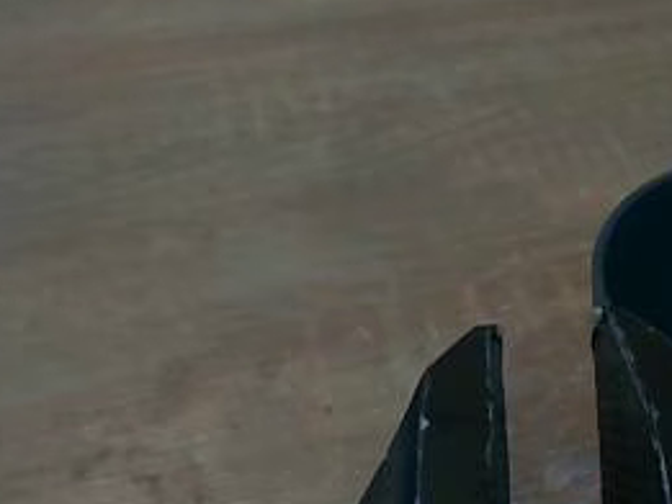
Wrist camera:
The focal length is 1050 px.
Q1. How far does the spot at pixel (x=547, y=273) lie from the point of view of this shot in cm? Round it.
A1. 32

Q2. What distance separates the spot at pixel (x=480, y=335) from the spot at pixel (x=315, y=42) in cm? Round it.
A2. 36

Q3. Which has the lower depth value, the spot at pixel (x=480, y=335) or the spot at pixel (x=315, y=410)?
A3. spot at pixel (x=480, y=335)

Q4. Can you see whether the spot at pixel (x=294, y=497) or the spot at pixel (x=258, y=88) is farther from the camera?
A4. spot at pixel (x=258, y=88)

Q5. closer one? the spot at pixel (x=315, y=42) / the spot at pixel (x=63, y=443)
A5. spot at pixel (x=63, y=443)

